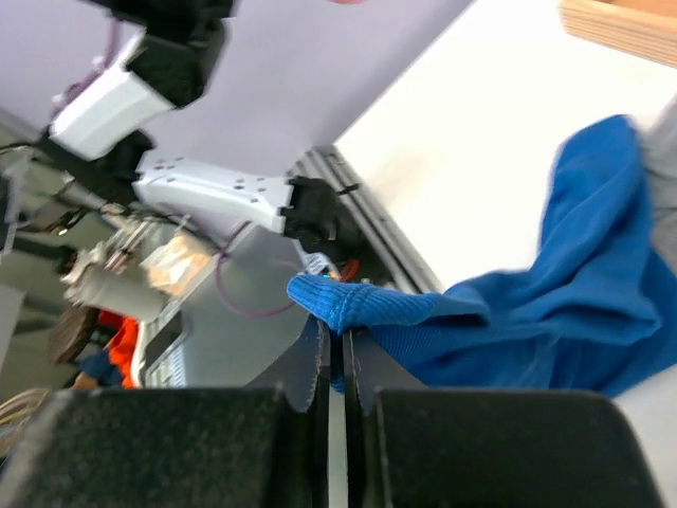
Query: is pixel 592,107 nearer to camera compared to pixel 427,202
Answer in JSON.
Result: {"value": true}
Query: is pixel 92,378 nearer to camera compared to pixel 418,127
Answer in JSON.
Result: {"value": false}
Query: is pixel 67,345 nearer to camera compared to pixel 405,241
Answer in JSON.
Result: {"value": false}
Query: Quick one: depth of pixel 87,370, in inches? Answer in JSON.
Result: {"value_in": 59.2}
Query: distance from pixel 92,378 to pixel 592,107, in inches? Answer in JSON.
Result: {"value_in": 65.9}
